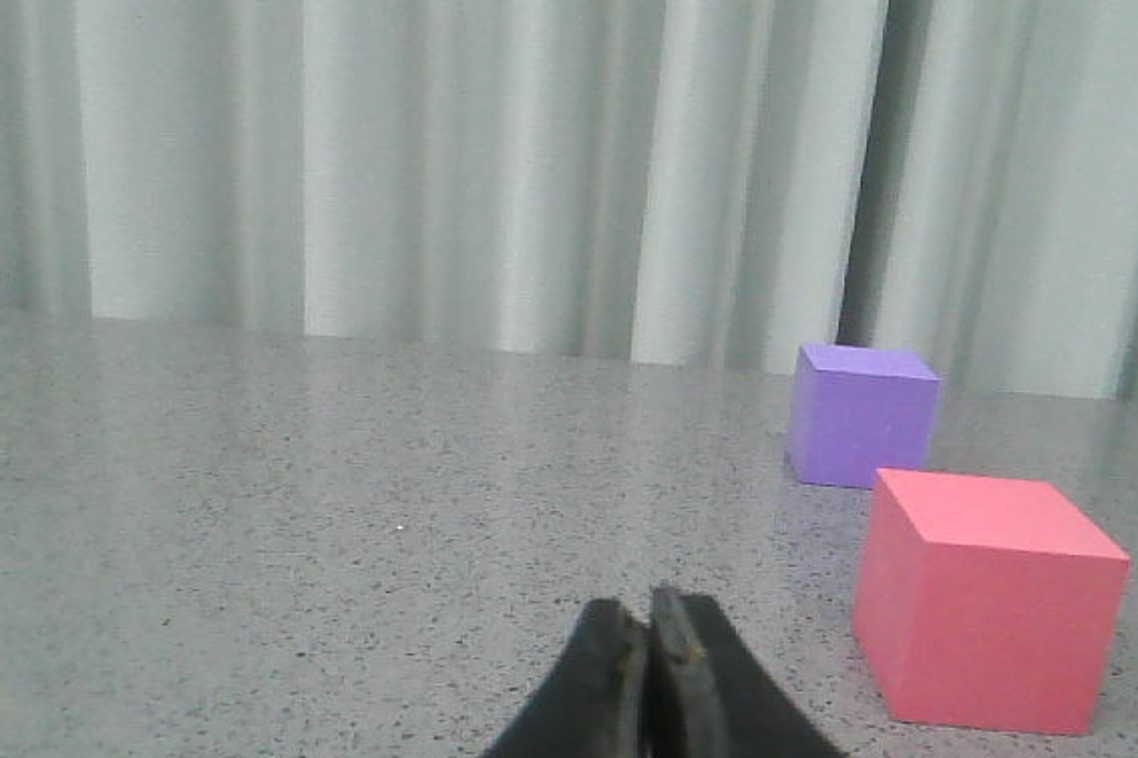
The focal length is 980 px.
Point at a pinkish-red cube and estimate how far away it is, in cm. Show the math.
Location: (990, 582)
Edges: (857, 591), (1115, 613)
Apparent size = √((1115 - 857)² + (613 - 591)²) = 259 px
Actual size ≈ 8.2 cm
Distance from the camera = focal length × actual size / apparent size = 980 × 8.2 / 259 = 31.0 cm
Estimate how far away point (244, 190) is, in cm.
70.2
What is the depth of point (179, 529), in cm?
38.4
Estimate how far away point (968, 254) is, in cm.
71.7
